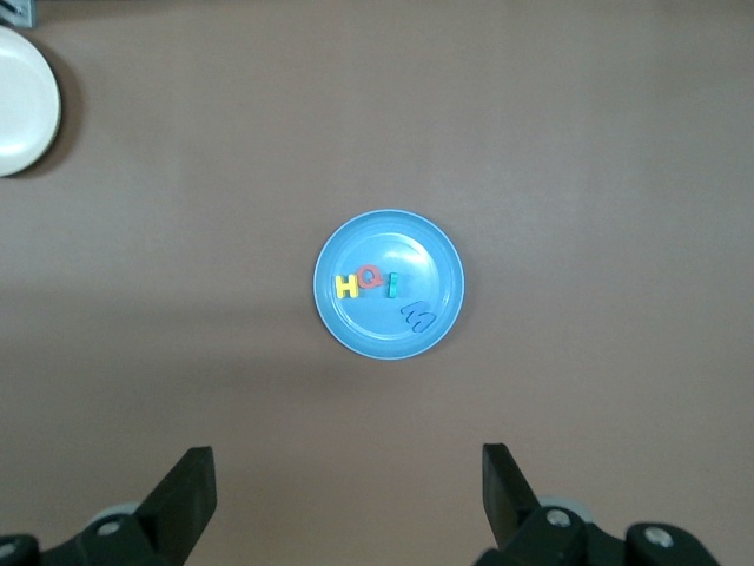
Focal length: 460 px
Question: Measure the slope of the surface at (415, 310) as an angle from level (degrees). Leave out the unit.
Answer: 6

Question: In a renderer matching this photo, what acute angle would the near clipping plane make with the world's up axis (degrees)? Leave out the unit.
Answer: 85

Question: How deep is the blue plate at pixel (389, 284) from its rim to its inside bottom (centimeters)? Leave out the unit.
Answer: 1.8

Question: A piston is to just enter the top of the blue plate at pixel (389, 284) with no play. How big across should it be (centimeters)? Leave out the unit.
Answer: 18.5

